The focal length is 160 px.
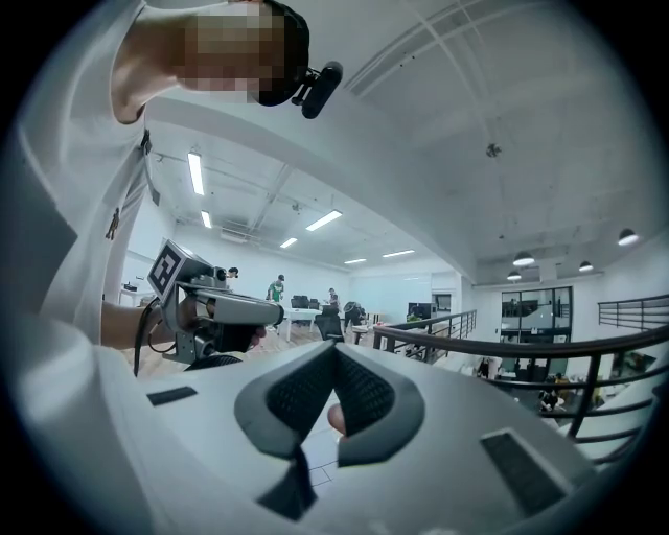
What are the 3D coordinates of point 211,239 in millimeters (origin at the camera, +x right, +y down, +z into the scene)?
(-4070, -815, 4505)

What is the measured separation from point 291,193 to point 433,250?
3.152m

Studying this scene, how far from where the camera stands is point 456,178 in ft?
7.105

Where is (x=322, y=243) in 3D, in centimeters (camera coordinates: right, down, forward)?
(-43.4, -78.6, 609.9)

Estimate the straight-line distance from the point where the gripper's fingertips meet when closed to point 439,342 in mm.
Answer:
1185

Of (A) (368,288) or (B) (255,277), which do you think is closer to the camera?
(B) (255,277)

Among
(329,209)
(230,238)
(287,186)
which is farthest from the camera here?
(230,238)

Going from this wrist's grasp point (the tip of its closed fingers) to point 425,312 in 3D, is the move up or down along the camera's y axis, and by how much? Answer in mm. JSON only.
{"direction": "down", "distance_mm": 1003}

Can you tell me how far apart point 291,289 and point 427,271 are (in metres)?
4.801

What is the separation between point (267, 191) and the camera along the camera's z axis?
319.7 cm

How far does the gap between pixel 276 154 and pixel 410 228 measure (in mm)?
1612

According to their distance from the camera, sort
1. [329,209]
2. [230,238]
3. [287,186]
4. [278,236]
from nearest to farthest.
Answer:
[287,186], [329,209], [230,238], [278,236]

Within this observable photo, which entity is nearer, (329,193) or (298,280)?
(329,193)

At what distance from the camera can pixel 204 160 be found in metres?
2.082

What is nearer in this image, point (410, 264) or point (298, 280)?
point (410, 264)

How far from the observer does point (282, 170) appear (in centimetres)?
251.4

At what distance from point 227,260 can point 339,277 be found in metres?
4.260

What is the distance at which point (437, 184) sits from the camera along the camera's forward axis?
2.432m

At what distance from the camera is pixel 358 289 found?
255.08 inches

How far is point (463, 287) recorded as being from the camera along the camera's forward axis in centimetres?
403.4

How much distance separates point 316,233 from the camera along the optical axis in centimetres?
558.2

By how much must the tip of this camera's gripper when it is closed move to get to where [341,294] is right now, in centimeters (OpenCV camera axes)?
(32.6, 120.1, 643.3)

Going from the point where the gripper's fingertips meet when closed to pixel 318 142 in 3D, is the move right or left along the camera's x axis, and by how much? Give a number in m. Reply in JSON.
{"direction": "left", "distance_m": 0.103}

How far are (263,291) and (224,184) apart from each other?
3535 mm

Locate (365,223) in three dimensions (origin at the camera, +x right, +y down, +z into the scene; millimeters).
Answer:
(925, -1203, 4499)

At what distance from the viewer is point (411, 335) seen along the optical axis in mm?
1053

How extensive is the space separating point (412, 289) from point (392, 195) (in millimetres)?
4420
